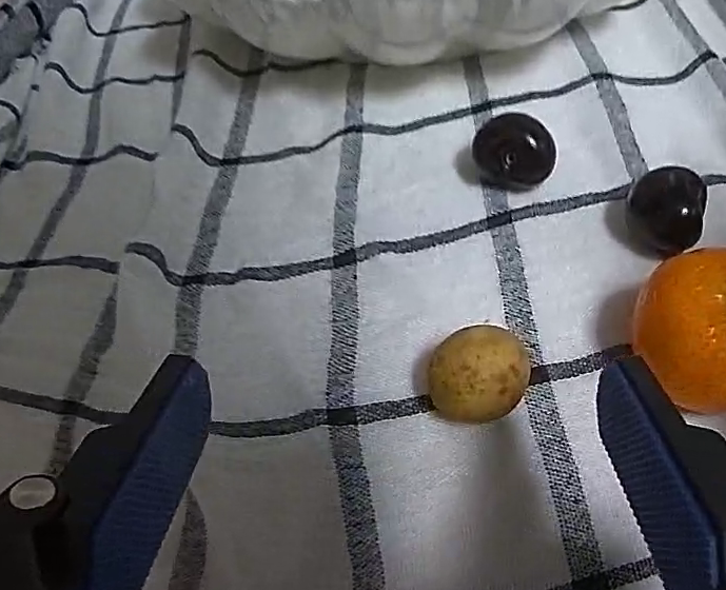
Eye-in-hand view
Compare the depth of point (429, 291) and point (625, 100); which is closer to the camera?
point (429, 291)
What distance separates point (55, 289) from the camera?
~0.226 m
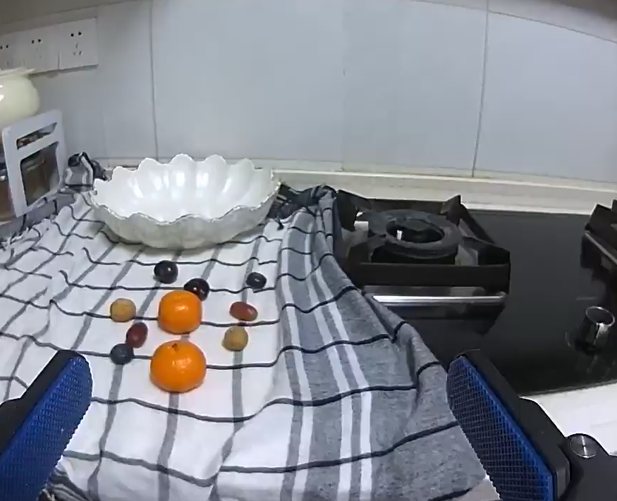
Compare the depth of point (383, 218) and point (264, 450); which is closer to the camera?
point (264, 450)
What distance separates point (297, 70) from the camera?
~0.683 m
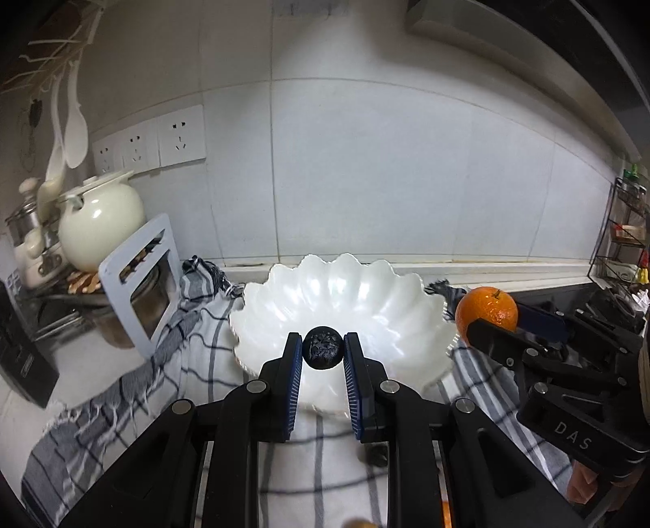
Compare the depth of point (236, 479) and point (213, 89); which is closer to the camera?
point (236, 479)
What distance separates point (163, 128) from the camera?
~0.286 m
